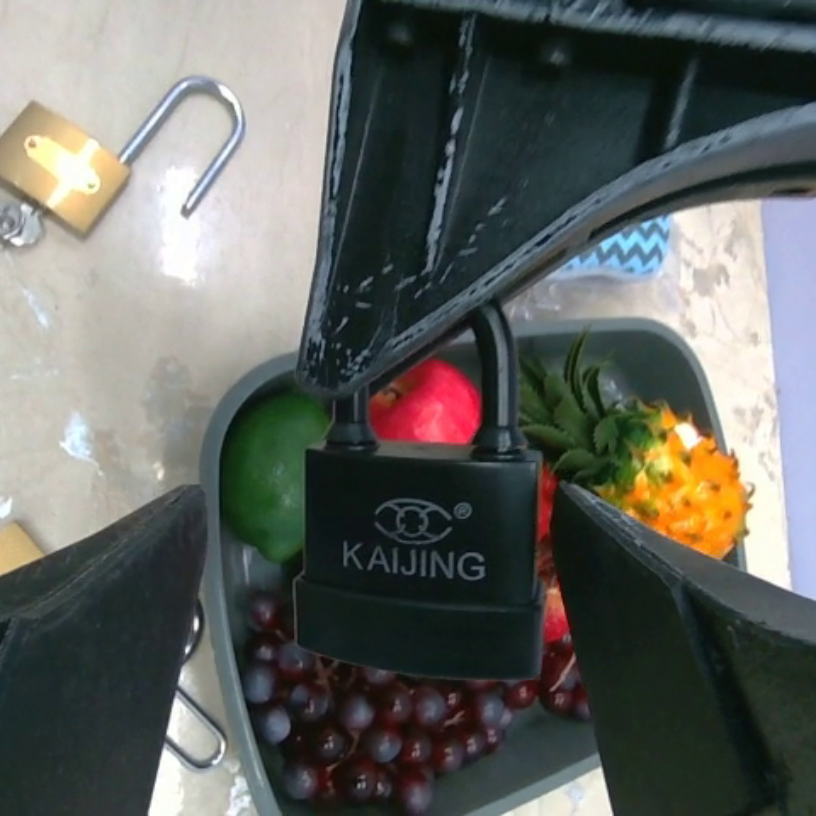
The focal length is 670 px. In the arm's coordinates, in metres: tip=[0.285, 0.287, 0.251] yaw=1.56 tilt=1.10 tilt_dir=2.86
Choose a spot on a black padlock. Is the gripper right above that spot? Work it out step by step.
Black padlock: at (417, 582)
Spot straight below the gripper: (377, 498)
Error right in the picture ~ 0.005 m
Error up in the picture ~ -0.018 m
Picture right, in the arm's axes = (cos(yaw), sin(yaw)) = (cos(1.56), sin(1.56)) = (0.011, 1.000)
Picture up, in the arm's axes = (-sin(yaw), cos(yaw)) = (-1.000, 0.011)
Move = error right * picture right + error up * picture up = 0.005 * (0.011, 1.000) + (-0.018) * (-1.000, 0.011) = (0.018, 0.005) m
Target = tip + move = (0.285, 0.287) + (0.018, 0.005) = (0.303, 0.292) m
Length of the move = sqrt(0.018**2 + 0.005**2) = 0.019 m
Lined up (within 0.02 m)? 0.019 < 0.02, so yes
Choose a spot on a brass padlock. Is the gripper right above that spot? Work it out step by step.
Brass padlock: at (48, 160)
Spot straight below the gripper: (377, 498)
Error right in the picture ~ -0.078 m
Error up in the picture ~ 0.175 m
Picture right, in the arm's axes = (cos(yaw), sin(yaw)) = (cos(1.56), sin(1.56)) = (0.011, 1.000)
Picture up, in the arm's axes = (-sin(yaw), cos(yaw)) = (-1.000, 0.011)
Move = error right * picture right + error up * picture up = -0.078 * (0.011, 1.000) + 0.175 * (-1.000, 0.011) = (-0.176, -0.076) m
Target = tip + move = (0.285, 0.287) + (-0.176, -0.076) = (0.109, 0.211) m
Length of the move = sqrt((-0.176)**2 + (-0.076)**2) = 0.192 m
Lined up (within 0.02 m)? 0.192 >= 0.02, so no
